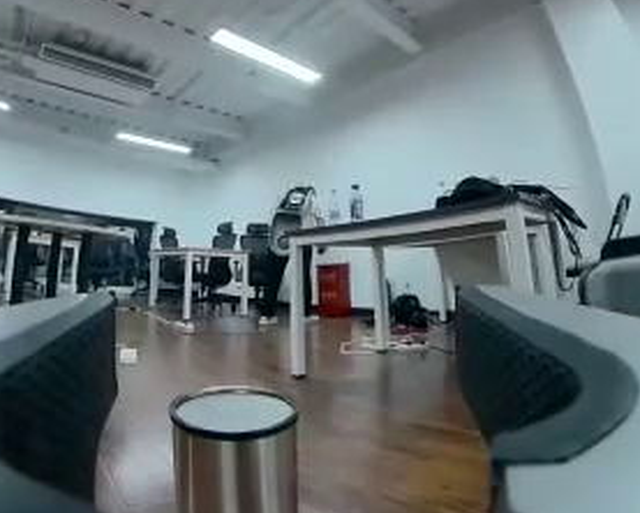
**Question:** I want to know how far the point at (21,246) is from the point at (590,139). Use cm. No need to be exact. Use a full sentence.
**Answer:** distance from the point at (21,246) to the point at (590,139) is roughly 408 cm

**Question:** 100 cm — is the point at (590,139) closer than that to the camera?
**Answer:** No.

**Question:** What is the distance between the camera and the point at (340,132), in cm? No need to be exact. Use a full sentence.
**Answer:** The z-distance from the camera to the point at (340,132) is 408 cm.

